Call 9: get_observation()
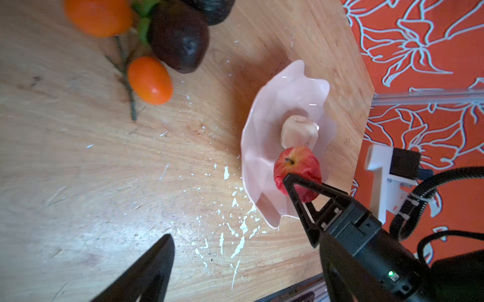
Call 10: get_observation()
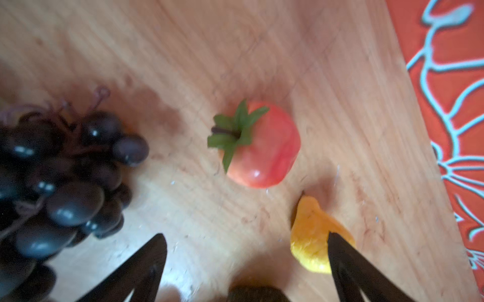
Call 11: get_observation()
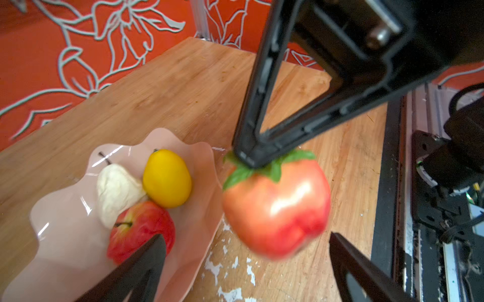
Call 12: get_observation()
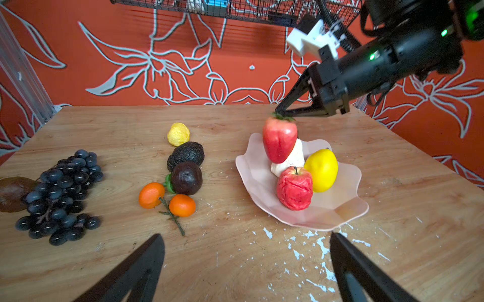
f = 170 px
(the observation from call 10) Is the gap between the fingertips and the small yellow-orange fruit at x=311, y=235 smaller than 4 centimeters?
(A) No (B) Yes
(A)

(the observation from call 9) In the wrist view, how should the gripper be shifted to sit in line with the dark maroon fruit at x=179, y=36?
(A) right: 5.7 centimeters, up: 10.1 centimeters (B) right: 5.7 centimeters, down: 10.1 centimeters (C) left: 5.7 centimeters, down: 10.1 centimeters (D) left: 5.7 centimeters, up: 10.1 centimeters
(D)

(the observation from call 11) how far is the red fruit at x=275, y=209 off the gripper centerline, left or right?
Right: 1.4 centimeters

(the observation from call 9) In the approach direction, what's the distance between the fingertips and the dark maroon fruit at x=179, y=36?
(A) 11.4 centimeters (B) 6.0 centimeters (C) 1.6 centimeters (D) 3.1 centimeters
(A)

